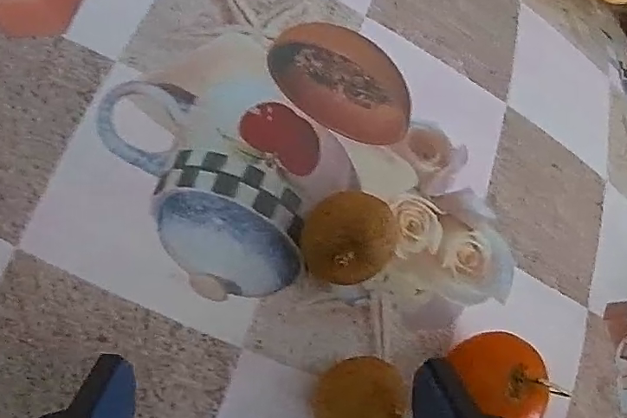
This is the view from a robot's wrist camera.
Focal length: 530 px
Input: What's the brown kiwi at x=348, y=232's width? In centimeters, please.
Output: That'd be about 2.5cm.
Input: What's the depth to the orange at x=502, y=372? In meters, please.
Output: Estimated at 0.133m.
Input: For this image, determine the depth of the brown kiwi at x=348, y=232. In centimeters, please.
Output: It's about 13.5cm away.
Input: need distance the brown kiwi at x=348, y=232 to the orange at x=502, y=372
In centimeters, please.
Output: It comes to 5.9cm.
